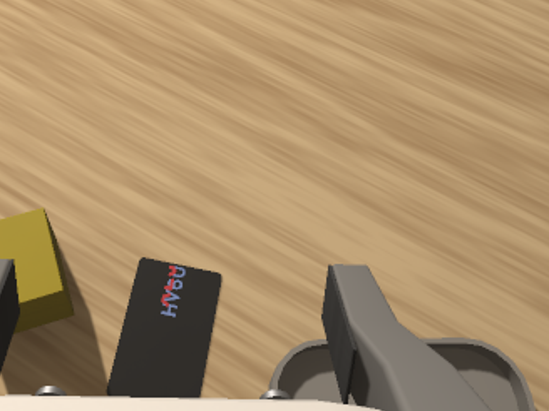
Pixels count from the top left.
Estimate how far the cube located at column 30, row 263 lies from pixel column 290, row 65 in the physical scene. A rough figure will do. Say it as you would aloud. twenty-five centimetres
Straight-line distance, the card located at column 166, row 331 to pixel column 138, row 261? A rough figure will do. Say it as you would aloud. five centimetres
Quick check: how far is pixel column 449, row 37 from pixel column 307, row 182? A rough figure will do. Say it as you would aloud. eighteen centimetres
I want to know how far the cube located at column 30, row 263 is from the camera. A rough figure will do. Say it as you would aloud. thirty-seven centimetres
